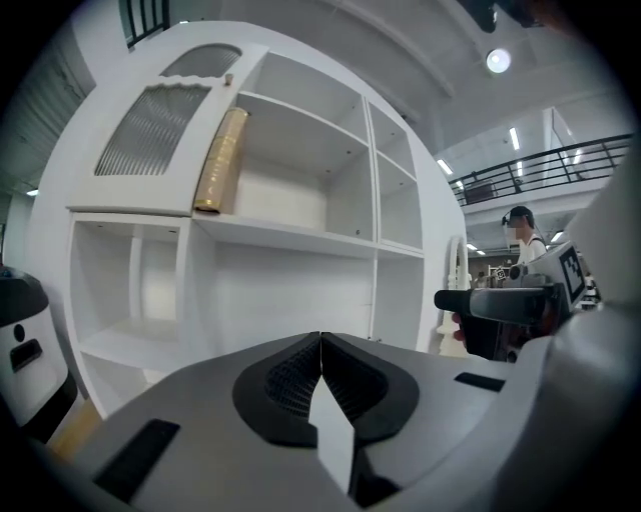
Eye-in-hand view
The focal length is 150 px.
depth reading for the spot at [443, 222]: 46 in
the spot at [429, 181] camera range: 42 in
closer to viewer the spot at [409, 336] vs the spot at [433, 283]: The spot at [409, 336]
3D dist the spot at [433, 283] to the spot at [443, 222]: 24 in
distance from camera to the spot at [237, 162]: 11 in
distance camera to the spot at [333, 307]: 25 in
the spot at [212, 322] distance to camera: 15 in
